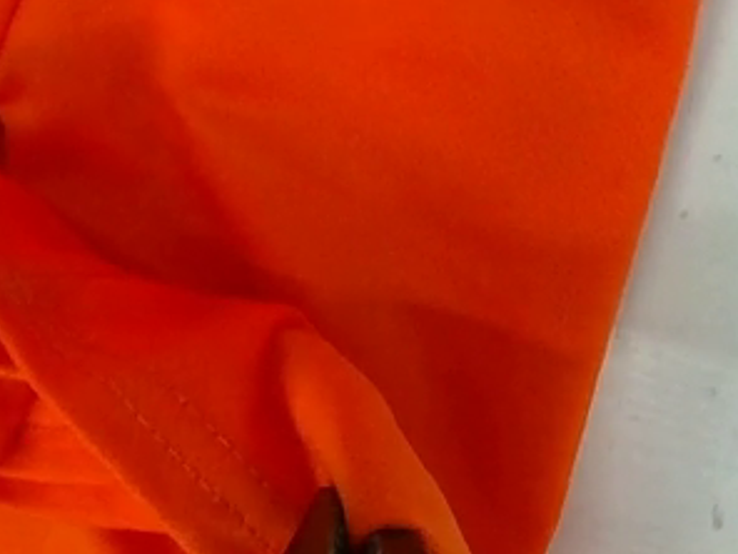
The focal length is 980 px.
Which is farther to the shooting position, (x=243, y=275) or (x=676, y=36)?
(x=243, y=275)

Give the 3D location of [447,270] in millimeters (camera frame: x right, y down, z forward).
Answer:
(14, -1, 176)

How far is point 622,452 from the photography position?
18.7 centimetres

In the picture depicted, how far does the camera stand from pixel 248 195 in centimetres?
18.1

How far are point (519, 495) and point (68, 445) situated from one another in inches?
3.34

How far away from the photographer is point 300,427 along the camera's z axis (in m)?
0.150

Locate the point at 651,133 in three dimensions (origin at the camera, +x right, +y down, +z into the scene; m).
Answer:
(0.046, -0.023, 0.161)

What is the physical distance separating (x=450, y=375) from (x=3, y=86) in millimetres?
98

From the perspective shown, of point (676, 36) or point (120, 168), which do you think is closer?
point (676, 36)

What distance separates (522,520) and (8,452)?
0.323ft

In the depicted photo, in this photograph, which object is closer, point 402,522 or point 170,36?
point 402,522

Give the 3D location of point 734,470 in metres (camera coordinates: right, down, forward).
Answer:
(0.069, 0.036, 0.181)

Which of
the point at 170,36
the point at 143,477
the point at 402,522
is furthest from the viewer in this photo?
the point at 170,36

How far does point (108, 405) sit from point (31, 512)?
0.047m

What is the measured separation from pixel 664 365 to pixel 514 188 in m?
0.044

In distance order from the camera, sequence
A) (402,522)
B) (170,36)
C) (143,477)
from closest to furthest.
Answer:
1. (402,522)
2. (143,477)
3. (170,36)

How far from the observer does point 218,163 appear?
0.594ft

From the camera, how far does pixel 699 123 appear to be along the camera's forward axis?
163 mm

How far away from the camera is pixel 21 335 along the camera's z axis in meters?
0.156

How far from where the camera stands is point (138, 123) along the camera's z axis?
0.182 meters

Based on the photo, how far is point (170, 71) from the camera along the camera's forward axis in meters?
0.178

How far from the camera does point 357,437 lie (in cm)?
14.2
